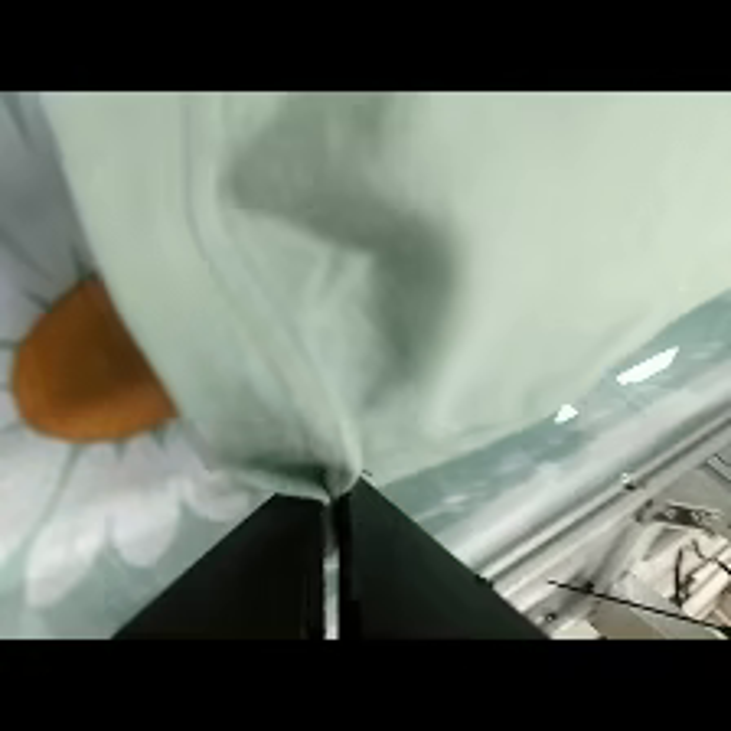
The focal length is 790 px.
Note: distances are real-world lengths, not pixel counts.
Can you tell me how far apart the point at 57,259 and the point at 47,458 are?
0.130 feet

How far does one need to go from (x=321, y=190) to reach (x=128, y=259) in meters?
0.038

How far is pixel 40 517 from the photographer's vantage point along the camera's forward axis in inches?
5.69

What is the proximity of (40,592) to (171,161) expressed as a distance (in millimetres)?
93

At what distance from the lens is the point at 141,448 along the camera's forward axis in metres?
0.148

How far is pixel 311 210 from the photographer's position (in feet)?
0.465

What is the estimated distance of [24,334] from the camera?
0.118 meters

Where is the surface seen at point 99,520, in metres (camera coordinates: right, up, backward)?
(-0.048, -0.028, -0.155)

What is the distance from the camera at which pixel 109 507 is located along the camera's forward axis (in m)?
0.154

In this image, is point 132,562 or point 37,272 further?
point 132,562

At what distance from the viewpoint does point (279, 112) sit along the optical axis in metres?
0.123

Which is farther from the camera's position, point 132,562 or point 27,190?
point 132,562

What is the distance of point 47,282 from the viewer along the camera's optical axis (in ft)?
0.375

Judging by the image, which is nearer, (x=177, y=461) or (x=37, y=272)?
(x=37, y=272)

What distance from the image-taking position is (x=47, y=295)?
116mm

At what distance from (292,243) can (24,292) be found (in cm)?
5.0

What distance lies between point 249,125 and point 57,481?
0.071m

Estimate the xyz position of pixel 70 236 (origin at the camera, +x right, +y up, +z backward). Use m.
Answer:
(-0.039, 0.020, -0.112)

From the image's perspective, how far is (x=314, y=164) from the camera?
13.4 centimetres

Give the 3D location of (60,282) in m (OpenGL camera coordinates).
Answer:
(-0.041, 0.014, -0.116)
